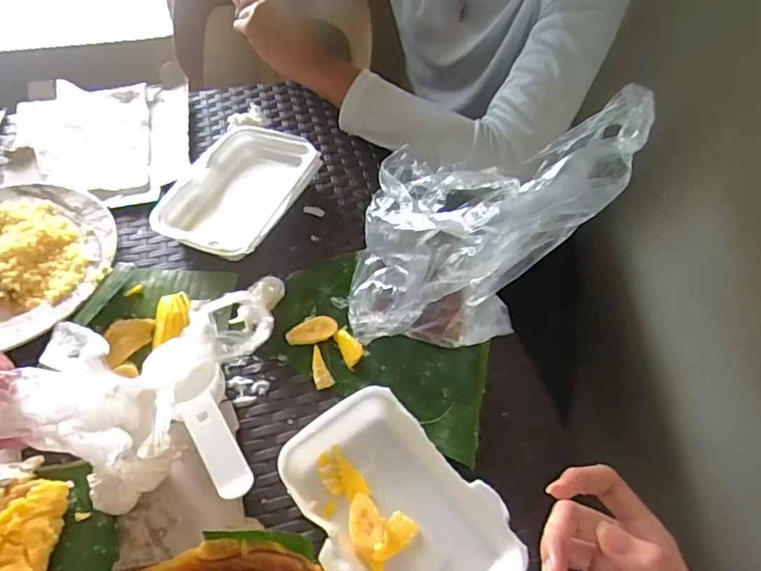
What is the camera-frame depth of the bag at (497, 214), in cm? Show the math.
Opposite edges: (358, 338), (652, 93)
Real size across the view ≈ 32.3 cm
Size in pixels = √((652 - 358)² + (338 - 93)²) = 383 px
Focal length ≈ 540 px
Depth = focal length × real size / size in pixels = 540 × 32.3 / 383 = 45.5 cm
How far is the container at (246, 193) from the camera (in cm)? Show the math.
Opposite edges: (288, 133), (192, 248)
Real size across the view ≈ 16.4 cm
Size in pixels = √((288 - 192)² + (248 - 133)²) = 150 px
Depth = focal length × real size / size in pixels = 540 × 16.4 / 150 = 59.0 cm
